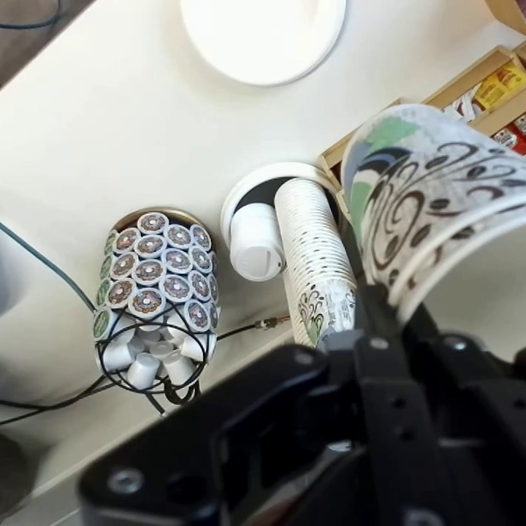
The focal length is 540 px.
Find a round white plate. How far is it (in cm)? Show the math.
Location: (264, 41)
Edge pixels: (192, 43), (334, 43)
Size in pixels = 334 - 192 = 142 px
Physical size ≈ 20.7 cm
Distance from the camera = focal length * physical size / size in pixels = 540 * 20.7 / 142 = 78.7 cm
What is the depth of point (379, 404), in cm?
9.7
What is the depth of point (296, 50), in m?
0.79
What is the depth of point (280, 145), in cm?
87.8
